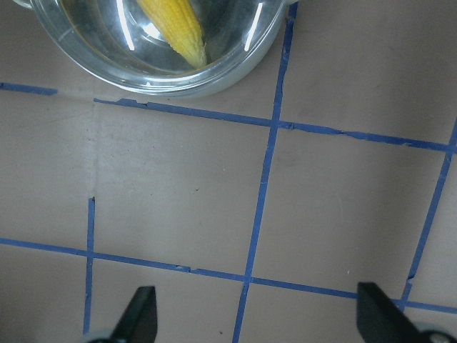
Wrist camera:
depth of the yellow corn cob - 33.3 centimeters
